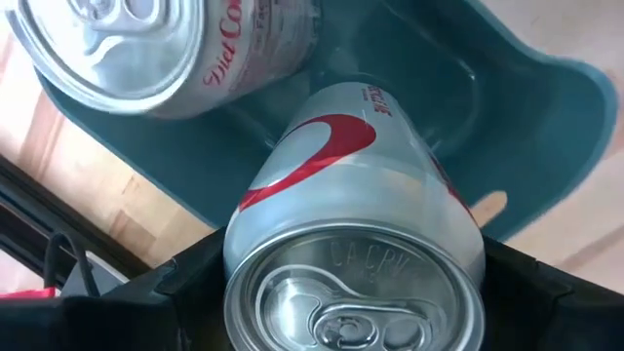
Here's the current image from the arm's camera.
From the end effector fingertips to the silver soda can located at (356, 204) it is 4.7 centimetres.
